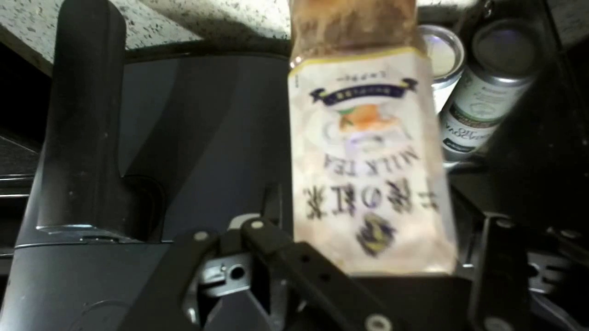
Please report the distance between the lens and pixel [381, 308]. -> approx. 2.9 inches
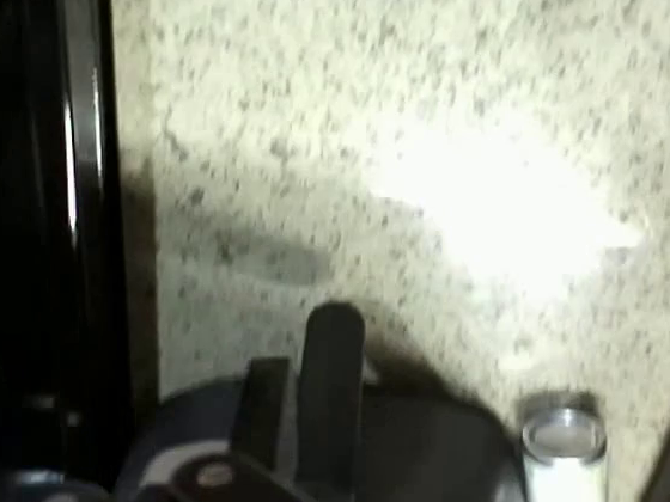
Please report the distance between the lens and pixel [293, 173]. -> approx. 19.4 inches
